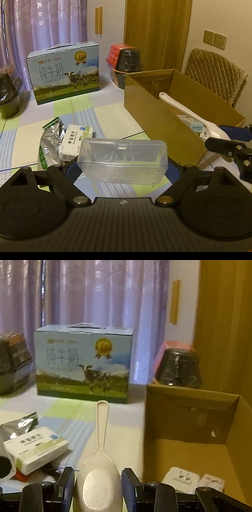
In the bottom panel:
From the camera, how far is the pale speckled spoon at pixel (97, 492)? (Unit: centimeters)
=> Roughly 11.7cm from the viewpoint.
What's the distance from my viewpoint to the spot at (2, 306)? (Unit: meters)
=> Roughly 1.520m.
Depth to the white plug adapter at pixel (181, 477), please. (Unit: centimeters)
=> Roughly 37.6cm.
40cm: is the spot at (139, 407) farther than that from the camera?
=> Yep
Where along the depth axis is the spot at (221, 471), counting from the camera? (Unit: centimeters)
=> It's 44.3cm away.
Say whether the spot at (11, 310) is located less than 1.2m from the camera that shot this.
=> Nope
